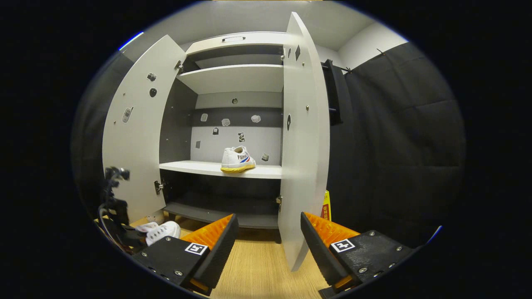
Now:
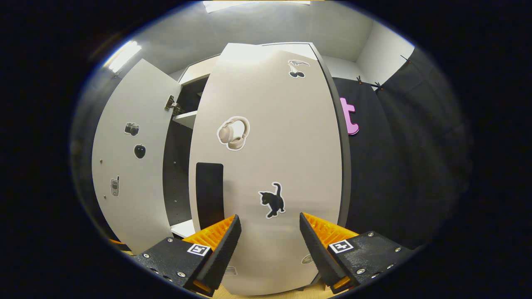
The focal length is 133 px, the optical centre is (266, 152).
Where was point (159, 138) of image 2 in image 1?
[166, 87]
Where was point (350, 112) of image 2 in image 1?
hidden
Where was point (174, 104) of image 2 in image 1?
[180, 66]
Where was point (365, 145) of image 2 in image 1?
hidden
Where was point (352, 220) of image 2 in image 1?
hidden
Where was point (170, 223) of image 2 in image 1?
[160, 158]
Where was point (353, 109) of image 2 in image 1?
hidden
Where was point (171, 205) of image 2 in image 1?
[164, 142]
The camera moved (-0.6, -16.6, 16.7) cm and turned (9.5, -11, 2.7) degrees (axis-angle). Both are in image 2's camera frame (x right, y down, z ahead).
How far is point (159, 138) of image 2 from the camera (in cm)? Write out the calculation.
Match in image 1: (166, 87)
Lens distortion: too large to triangulate
Estimated depth ≈ 31.5 cm
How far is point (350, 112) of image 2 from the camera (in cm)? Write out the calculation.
Match in image 1: hidden, so can't triangulate
Estimated depth ≈ 68.7 cm
